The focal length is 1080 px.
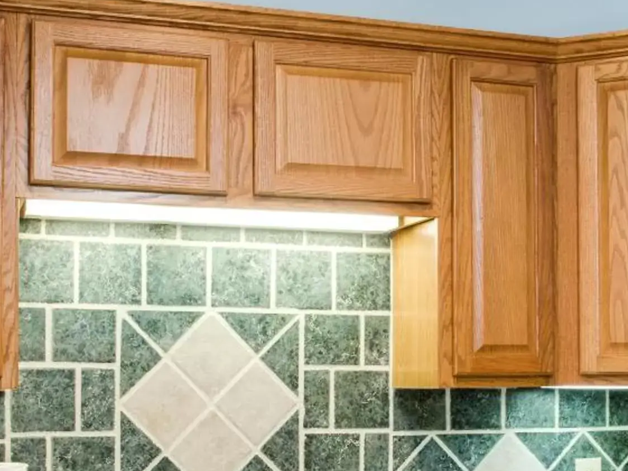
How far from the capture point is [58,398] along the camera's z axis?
8.34 ft

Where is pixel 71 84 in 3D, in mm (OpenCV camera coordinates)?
(-522, -321, 2369)

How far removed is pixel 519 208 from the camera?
104 inches

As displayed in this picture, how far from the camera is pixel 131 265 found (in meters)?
2.63

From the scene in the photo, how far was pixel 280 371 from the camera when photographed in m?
2.72

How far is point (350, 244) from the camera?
9.26 ft

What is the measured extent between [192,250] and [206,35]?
53cm

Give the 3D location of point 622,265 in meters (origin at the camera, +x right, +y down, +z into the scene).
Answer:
(0.75, 0.07, 2.61)

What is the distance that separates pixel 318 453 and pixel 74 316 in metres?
0.71

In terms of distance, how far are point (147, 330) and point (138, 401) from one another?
174mm

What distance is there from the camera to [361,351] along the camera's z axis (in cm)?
279

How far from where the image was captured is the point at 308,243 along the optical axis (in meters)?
2.79

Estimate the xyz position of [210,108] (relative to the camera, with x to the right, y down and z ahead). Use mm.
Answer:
(-231, -278, 2444)

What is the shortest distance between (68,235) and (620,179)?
134 cm

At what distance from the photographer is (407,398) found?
2.81m

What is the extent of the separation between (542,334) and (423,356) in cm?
30

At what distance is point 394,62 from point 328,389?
83cm

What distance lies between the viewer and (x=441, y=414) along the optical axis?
112 inches
